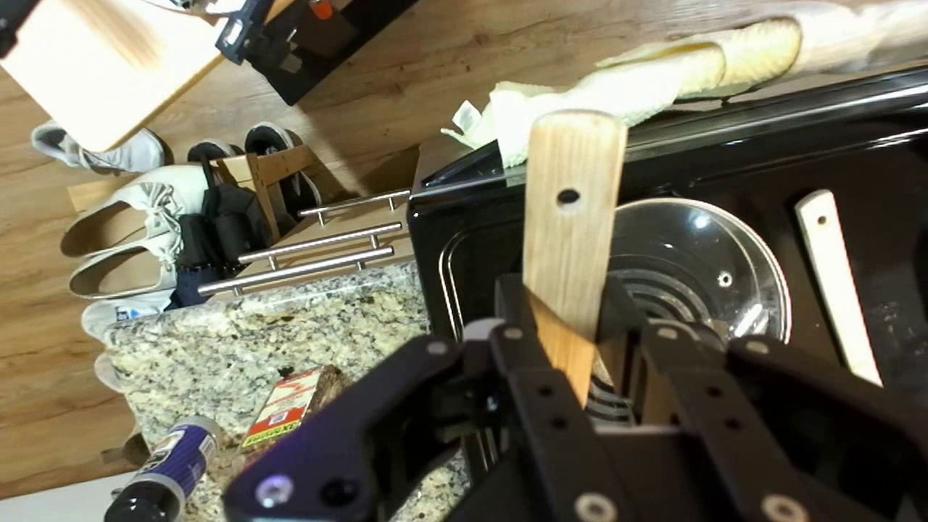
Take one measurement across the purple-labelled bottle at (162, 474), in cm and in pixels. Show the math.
True size: about 4.3 cm
Endpoints: (146, 461), (188, 496)
Size in the image = sqrt((188 - 146)^2 + (496 - 461)^2) = 55 px
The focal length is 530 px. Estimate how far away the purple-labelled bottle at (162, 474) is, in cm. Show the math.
Depth = focal length * true size / size in the image = 530 * 4.3 / 55 = 41.4 cm
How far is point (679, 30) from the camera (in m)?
1.227
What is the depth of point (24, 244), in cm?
126.8
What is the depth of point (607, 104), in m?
0.442
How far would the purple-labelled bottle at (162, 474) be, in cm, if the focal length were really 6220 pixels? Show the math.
Depth = focal length * true size / size in the image = 6220 * 4.3 / 55 = 486.3 cm
